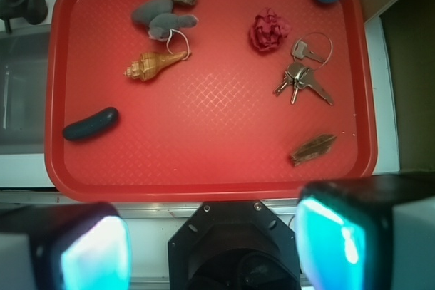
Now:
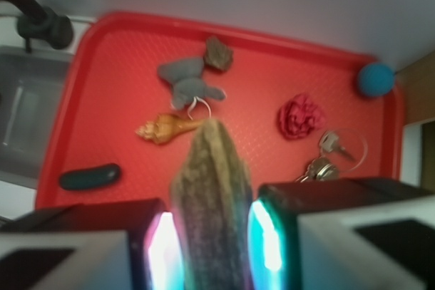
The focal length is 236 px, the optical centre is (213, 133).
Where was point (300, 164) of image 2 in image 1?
[277, 72]
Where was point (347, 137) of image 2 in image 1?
[315, 43]
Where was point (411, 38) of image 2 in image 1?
out of view
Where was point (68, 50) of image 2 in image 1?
[45, 22]
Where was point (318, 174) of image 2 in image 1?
[295, 78]
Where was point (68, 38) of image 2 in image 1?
[43, 10]
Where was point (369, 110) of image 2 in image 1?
[330, 16]
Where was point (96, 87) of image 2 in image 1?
[79, 46]
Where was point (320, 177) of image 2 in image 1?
[297, 80]
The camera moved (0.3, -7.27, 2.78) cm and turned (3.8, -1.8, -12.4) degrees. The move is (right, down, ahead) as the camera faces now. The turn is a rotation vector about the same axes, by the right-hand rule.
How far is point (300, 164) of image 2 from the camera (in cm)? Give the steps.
Match in image 1: (277, 72)
Lens distortion: small
With the camera's turn undone = (277, 72) rotated by (-3.8, 1.8, 12.4) degrees = (294, 104)
Disparity in y = 104 − 164 = -60 px
Pixels from centre = 104 − 133 = -29 px
Depth = (focal length × move down − pixels from centre × move ahead) / disparity = (236 × (-7.27) − (-29) × 2.78) / (-60) = (-1715.72 − (-80.62)) / (-60) = -1635.1 / (-60) = 27.3 cm
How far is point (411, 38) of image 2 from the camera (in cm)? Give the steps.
Match in image 1: out of view, so can't triangulate
Depth ≈ 24.2 cm
